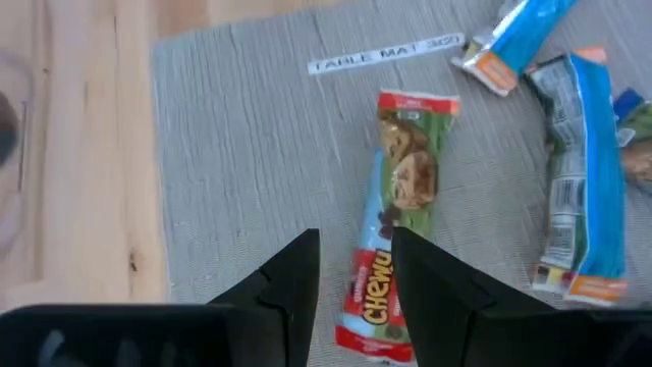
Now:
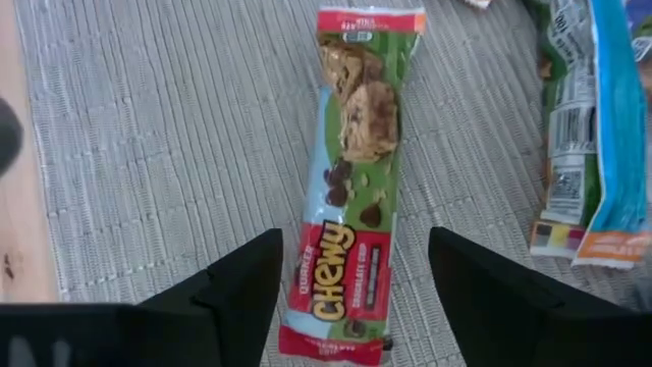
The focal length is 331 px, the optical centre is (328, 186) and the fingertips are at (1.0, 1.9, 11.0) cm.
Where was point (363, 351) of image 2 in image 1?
[398, 350]
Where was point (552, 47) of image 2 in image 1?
[556, 130]
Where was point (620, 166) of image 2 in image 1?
[603, 227]
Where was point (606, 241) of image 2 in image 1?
[592, 283]
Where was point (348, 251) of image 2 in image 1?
[393, 273]
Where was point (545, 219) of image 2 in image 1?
[544, 262]
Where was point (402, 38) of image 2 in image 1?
[442, 119]
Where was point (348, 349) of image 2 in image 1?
[387, 347]
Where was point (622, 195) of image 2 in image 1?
[604, 249]
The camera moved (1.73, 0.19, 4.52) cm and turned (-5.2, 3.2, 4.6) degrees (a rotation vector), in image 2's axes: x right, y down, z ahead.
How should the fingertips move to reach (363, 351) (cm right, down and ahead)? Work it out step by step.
Same point in image 1: (398, 350)
Lens distortion: small
With the camera's turn undone = (398, 350) rotated by (5.2, -3.2, -4.6) degrees = (388, 308)
Shift in y = 308 - 351 = -43 px
Pixels from centre = 308 - 186 = 122 px
Depth = (focal length · move down - pixels from centre · move ahead) / shift = (331 · 0.19 - 122 · 4.52) / (-43) = (62.89 - 551.44) / (-43) = -488.55 / (-43) = 11.4 cm
Right of the camera = (x - centre x) · depth / focal length = (363 - 328) · 11.4 / 331 = 1.2 cm
Down from the camera = (y - centre y) · depth / focal length = (351 - 186) · 11.4 / 331 = 5.7 cm
Offset = (right, down, depth) - fingertips = (1.2, 5.7, 11.4) - (1.0, 1.9, 11.0) = (0.2, 3.8, 0.4) cm
Would the fingertips close on that exact spot? no
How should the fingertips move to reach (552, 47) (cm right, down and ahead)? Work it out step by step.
Same point in image 1: (556, 130)
Lens distortion: small
With the camera's turn undone = (556, 130) rotated by (5.2, -3.2, -4.6) degrees = (528, 84)
Shift in y = 84 - 47 = 37 px
Pixels from centre = 84 - 186 = -102 px
Depth = (focal length · move down - pixels from centre · move ahead) / shift = (331 · 0.19 - (-102) · 4.52) / 37 = (62.89 - (-461.04)) / 37 = 523.93 / 37 = 14.2 cm
Right of the camera ≈ 9.7 cm
Down from the camera ≈ -6.1 cm
Offset = (right, down, depth) - fingertips = (9.7, -6.1, 14.2) - (1.0, 1.9, 11.0) = (8.7, -8.0, 3.2) cm
Would the fingertips close on that exact spot? no
